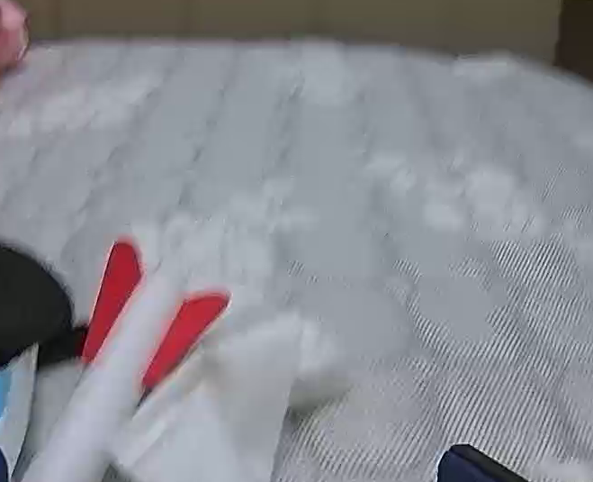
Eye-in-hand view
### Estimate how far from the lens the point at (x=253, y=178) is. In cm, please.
In this image, the depth of the point at (x=253, y=178) is roughly 52.3 cm.

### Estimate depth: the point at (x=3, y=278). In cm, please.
Looking through the camera, the point at (x=3, y=278) is about 35.8 cm away.

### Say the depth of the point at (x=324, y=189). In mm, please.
The point at (x=324, y=189) appears at a camera distance of 512 mm.

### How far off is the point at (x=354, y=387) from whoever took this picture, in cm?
The distance between the lens and the point at (x=354, y=387) is 33.1 cm.

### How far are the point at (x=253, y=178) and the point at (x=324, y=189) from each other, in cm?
Taking depth into account, the point at (x=253, y=178) and the point at (x=324, y=189) are 5.7 cm apart.

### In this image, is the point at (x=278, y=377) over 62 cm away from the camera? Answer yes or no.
No.

